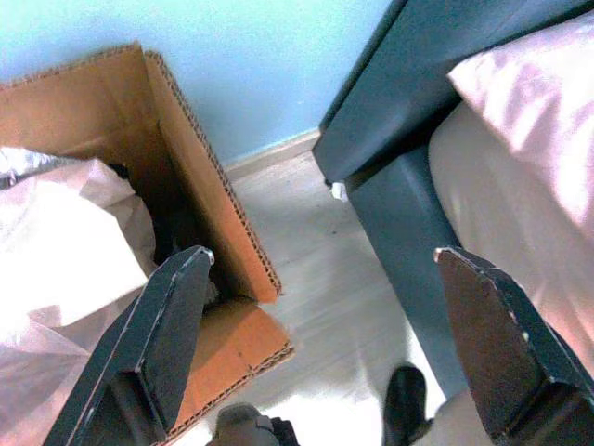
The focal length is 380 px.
[request] How far away does the spot at [356, 373] sit from the point where this was shot?
A: 32.1 centimeters B: 285.1 centimeters C: 137.7 centimeters D: 66.5 centimeters
[reply] D
[request] Quick one: depth of the spot at [273, 114]?
A: 12.5 centimeters B: 26.0 centimeters C: 54.0 centimeters
[reply] C
[request] Tell me the distance from the camera to the spot at [402, 285].
A: 67.2 centimeters B: 94.7 centimeters
[reply] A
[request] Which is nearest the camera out of the spot at [371, 397] and the spot at [435, 186]?
A: the spot at [435, 186] B: the spot at [371, 397]
[reply] A
[request] I want to know how far the spot at [314, 370] is from the camera.
A: 33.4 centimeters B: 126.3 centimeters C: 64.9 centimeters
[reply] C
